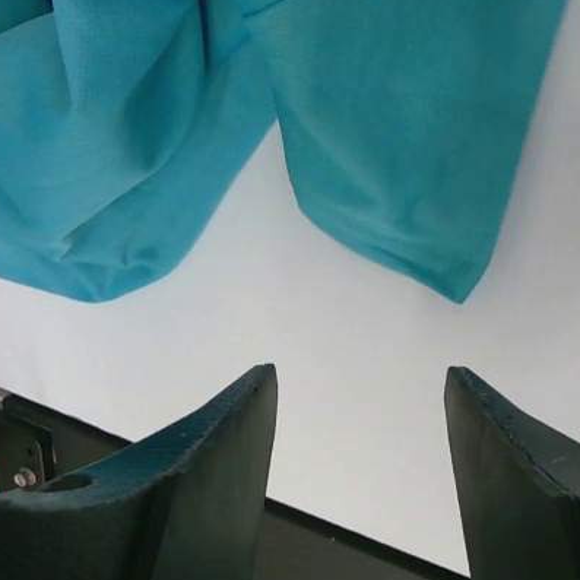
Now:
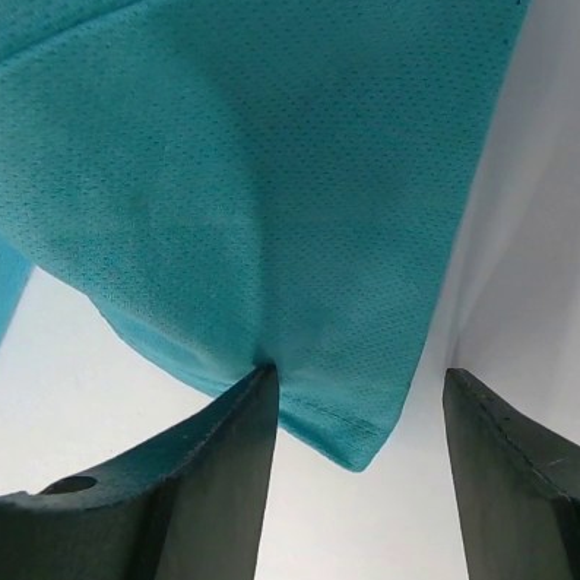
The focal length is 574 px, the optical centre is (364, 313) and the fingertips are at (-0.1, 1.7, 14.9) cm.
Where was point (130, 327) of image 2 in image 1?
[321, 182]
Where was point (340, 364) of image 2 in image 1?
[455, 211]
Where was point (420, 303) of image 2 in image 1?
[509, 160]
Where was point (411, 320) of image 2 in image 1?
[502, 175]
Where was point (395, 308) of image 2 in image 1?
[497, 165]
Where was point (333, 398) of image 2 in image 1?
[445, 244]
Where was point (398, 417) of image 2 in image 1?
[491, 254]
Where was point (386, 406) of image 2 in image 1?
[482, 246]
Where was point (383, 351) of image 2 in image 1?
[483, 198]
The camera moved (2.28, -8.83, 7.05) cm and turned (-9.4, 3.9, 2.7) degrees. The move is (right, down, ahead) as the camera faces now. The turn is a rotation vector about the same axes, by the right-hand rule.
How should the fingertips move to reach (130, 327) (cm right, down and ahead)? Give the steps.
In image 1: (321, 182)
Lens distortion: small
With the camera's turn undone = (321, 182) rotated by (9.4, -3.9, -2.7) degrees = (269, 80)
Disparity in y = 80 - 327 = -247 px
Pixels from centre = 80 - 313 = -233 px
Depth = (focal length · move down - pixels from centre · move ahead) / disparity = (574 · (-8.83) - (-233) · 7.05) / (-247) = (-5068.42 - (-1642.65)) / (-247) = -3425.77 / (-247) = 13.9 cm
Right of the camera = (x - centre x) · depth / focal length = (130 - 364) · 13.9 / 574 = -5.7 cm
Down from the camera = (y - centre y) · depth / focal length = (327 - 313) · 13.9 / 574 = 0.3 cm
From the fingertips = (right, down, depth) - fingertips = (-5.7, 0.3, 13.9) - (-0.1, 1.7, 14.9) = (-5.6, -1.4, -1.0) cm
Would the fingertips close on that exact spot? no
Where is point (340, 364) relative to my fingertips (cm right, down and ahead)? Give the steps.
In image 1: (455, 211)
Lens distortion: small
With the camera's turn undone = (455, 211) rotated by (9.4, -3.9, -2.7) degrees = (411, 108)
Disparity in y = 108 - 364 = -256 px
Pixels from centre = 108 - 313 = -205 px
Depth = (focal length · move down - pixels from centre · move ahead) / disparity = (574 · (-8.83) - (-205) · 7.05) / (-256) = (-5068.42 - (-1445.25)) / (-256) = -3623.17 / (-256) = 14.2 cm
Right of the camera = (x - centre x) · depth / focal length = (340 - 364) · 14.2 / 574 = -0.6 cm
Down from the camera = (y - centre y) · depth / focal length = (364 - 313) · 14.2 / 574 = 1.3 cm
From the fingertips = (right, down, depth) - fingertips = (-0.6, 1.3, 14.2) - (-0.1, 1.7, 14.9) = (-0.5, -0.4, -0.7) cm
Would the fingertips close on that exact spot? yes
